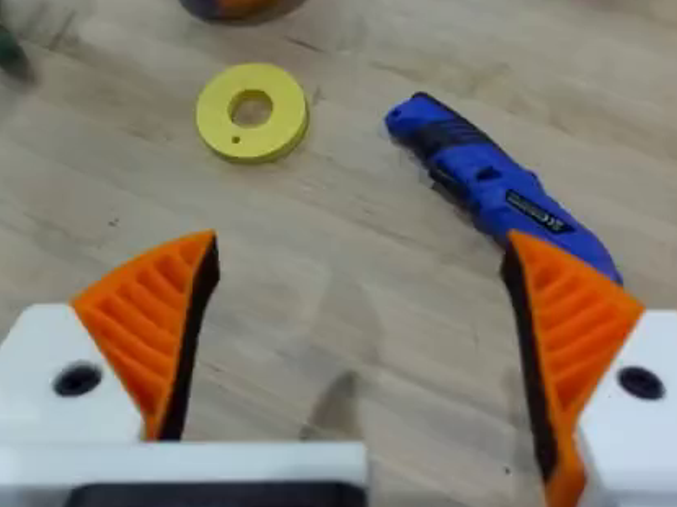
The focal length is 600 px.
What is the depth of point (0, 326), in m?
0.440
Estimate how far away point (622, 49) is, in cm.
50.0
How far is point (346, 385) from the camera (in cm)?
41.1
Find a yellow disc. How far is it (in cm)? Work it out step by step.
Pixel: (261, 142)
Endpoints: (196, 113), (307, 113)
Size in pixels = 307 - 196 = 111 px
Physical size ≈ 9.0 cm
Depth = focal length * physical size / size in pixels = 600 * 9.0 / 111 = 48.6 cm
